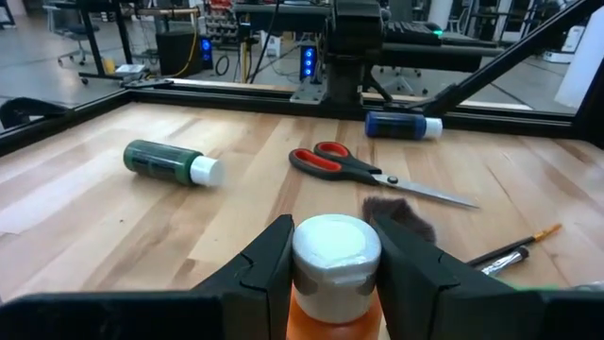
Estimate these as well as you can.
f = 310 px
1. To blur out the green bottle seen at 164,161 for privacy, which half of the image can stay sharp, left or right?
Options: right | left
right
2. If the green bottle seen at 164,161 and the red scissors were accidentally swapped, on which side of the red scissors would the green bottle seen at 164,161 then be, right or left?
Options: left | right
right
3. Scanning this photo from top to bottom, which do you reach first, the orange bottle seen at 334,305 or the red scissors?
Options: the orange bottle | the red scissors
the red scissors
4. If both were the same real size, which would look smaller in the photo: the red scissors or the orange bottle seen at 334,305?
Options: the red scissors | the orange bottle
the red scissors
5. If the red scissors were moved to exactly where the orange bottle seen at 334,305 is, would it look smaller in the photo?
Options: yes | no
no
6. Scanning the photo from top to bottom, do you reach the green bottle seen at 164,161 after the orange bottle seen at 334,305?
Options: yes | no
no
